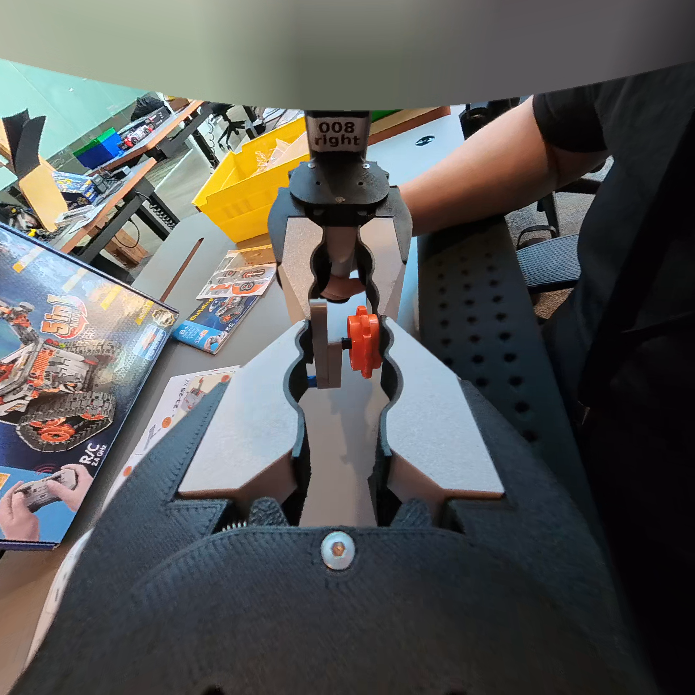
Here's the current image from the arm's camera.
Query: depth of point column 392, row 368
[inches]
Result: 3.9 in.
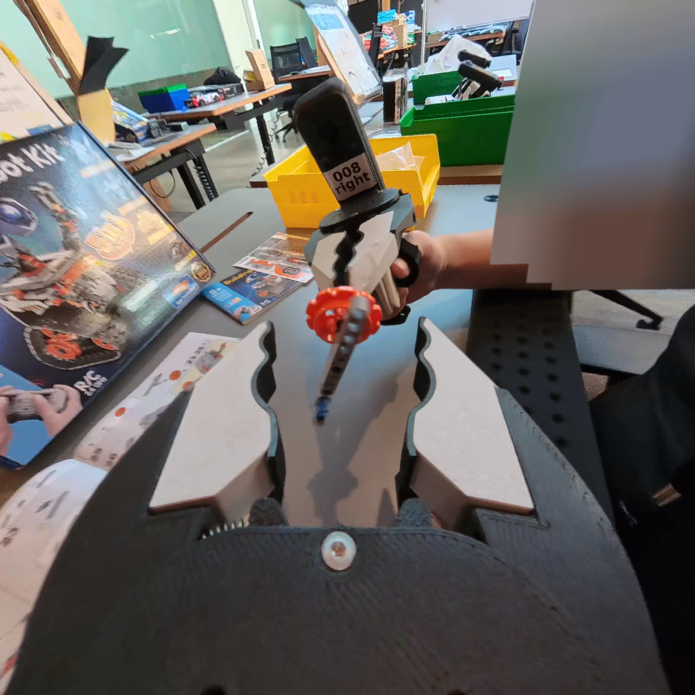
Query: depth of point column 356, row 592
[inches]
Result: 1.8 in.
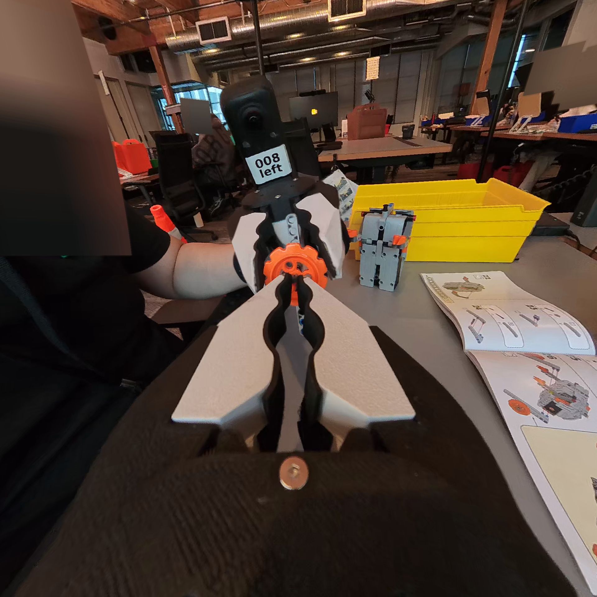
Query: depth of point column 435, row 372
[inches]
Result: 10.4 in.
